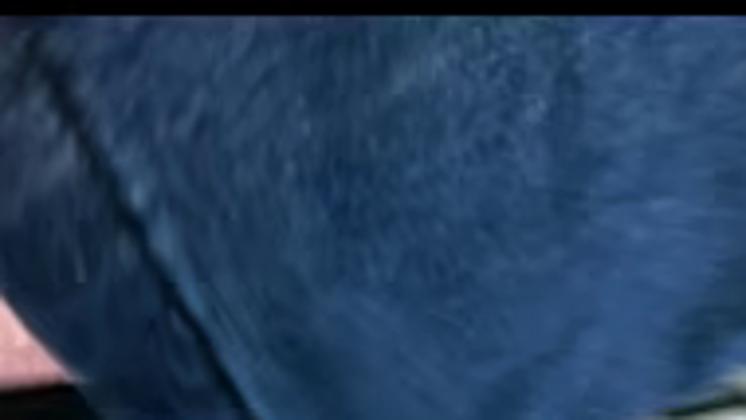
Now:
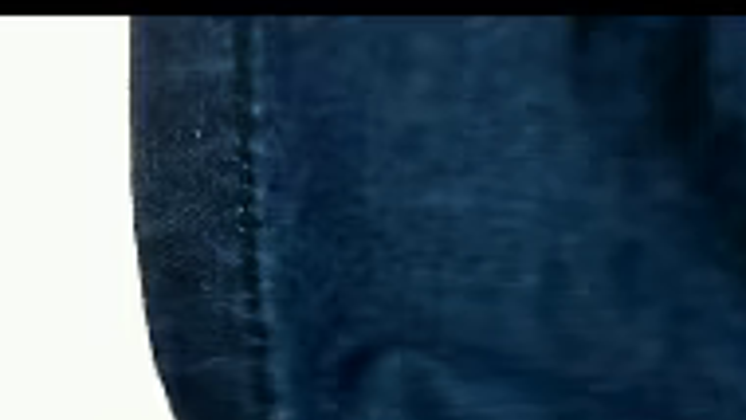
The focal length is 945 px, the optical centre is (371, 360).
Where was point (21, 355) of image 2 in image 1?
out of view
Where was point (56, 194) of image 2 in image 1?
out of view
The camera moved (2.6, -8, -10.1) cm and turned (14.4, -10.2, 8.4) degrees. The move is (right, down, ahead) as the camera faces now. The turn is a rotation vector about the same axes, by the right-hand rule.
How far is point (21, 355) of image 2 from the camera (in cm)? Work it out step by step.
Match in image 1: out of view, so can't triangulate
Depth: about 16.6 cm
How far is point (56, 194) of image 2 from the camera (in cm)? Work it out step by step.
Match in image 1: out of view, so can't triangulate
Depth: about 15.9 cm
